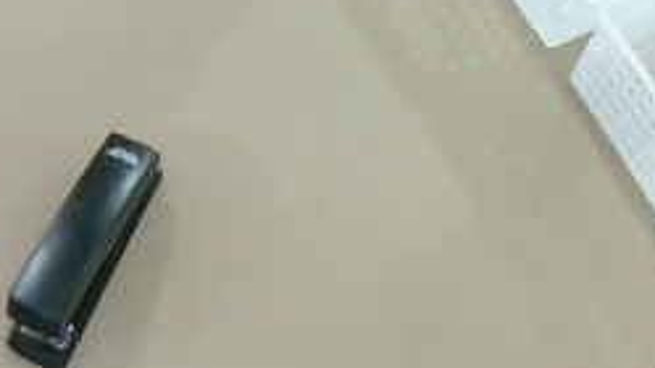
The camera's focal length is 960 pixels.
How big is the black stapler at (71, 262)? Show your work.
True span ≈ 12.0 cm
Opposite edges: (23, 356), (133, 141)
Span in pixels = sqrt((133 - 23)^2 + (356 - 141)^2) = 242 px
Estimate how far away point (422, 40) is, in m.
0.572
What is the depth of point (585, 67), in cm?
55.3
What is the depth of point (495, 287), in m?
0.516
